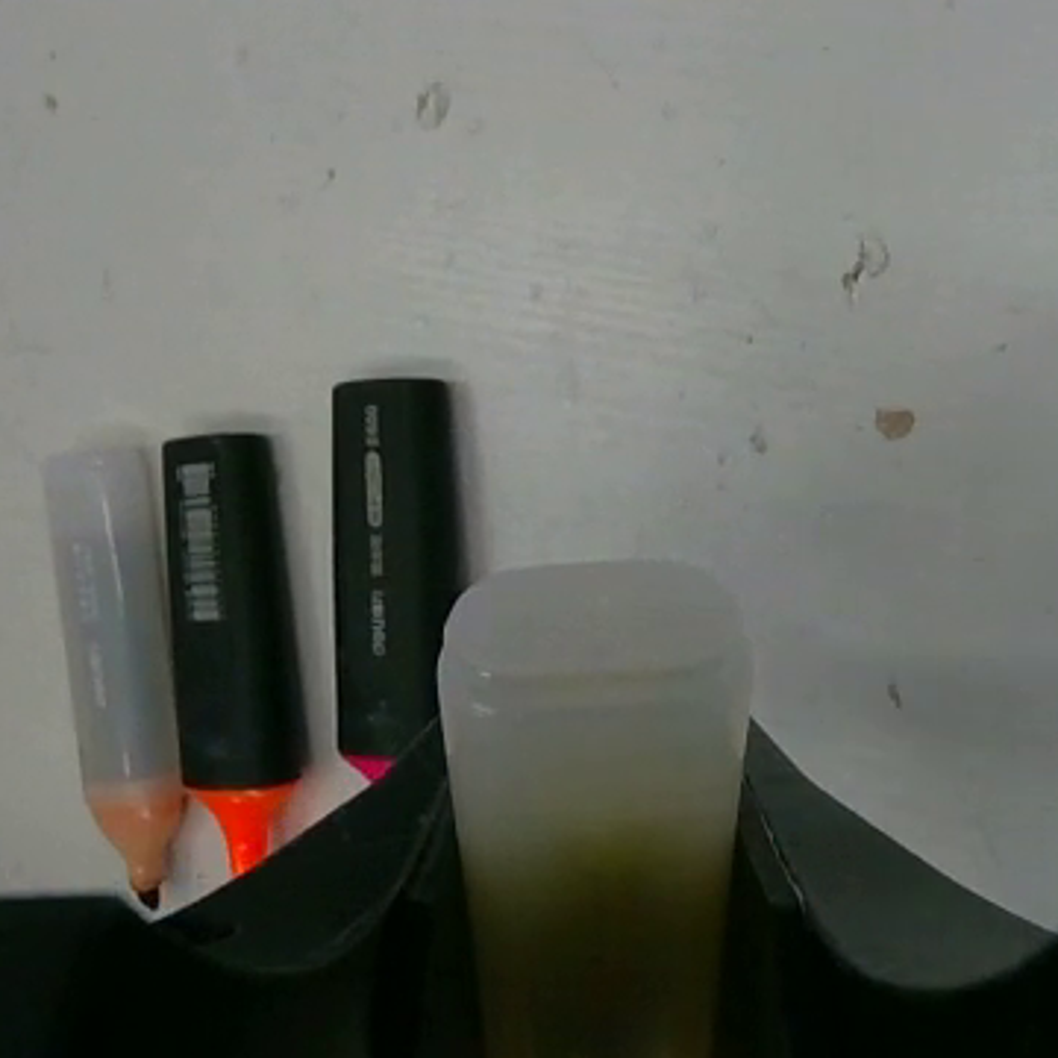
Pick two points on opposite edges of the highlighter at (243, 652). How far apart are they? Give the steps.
True span ≈ 2.5 cm
Edge pixels: (174, 659), (294, 648)
Span in pixels = √((294 - 174)² + (659 - 648)²) = 121 px
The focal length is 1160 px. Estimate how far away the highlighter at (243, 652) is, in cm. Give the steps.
Depth = focal length × true span / span in pixels = 1160 × 2.5 / 121 = 24.0 cm
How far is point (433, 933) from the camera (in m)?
0.07
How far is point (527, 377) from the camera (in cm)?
22.1
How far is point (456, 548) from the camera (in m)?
0.23
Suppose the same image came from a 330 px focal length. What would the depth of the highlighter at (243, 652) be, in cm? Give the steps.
Depth = focal length × true span / span in pixels = 330 × 2.5 / 121 = 6.8 cm
